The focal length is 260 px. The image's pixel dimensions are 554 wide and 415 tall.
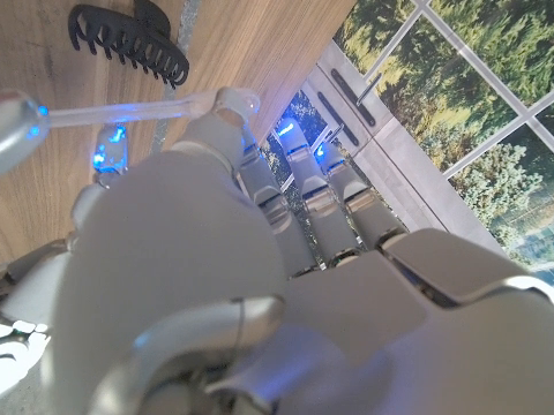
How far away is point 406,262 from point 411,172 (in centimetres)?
40.1

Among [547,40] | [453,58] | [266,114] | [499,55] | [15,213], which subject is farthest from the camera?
[266,114]

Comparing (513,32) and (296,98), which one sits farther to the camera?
(296,98)

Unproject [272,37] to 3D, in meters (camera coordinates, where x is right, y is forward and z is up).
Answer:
(-0.004, 0.381, 0.227)

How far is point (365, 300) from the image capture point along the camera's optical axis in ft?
0.19

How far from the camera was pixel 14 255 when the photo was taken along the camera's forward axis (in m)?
0.47

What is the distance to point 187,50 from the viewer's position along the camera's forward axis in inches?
12.78

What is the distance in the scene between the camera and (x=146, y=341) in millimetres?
44

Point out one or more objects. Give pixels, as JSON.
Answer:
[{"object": "clear stem", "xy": [132, 110]}]

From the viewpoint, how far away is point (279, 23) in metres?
0.37

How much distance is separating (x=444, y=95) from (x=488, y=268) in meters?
0.40

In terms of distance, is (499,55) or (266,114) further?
(266,114)

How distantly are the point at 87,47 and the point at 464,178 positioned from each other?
481 mm

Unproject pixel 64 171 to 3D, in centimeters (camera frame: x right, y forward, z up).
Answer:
(-28.5, 37.6, 4.5)

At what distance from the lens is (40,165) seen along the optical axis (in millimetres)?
349

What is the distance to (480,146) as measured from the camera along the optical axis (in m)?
0.34

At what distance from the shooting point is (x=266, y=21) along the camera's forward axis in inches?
13.85

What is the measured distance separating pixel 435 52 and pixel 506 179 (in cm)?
19.1
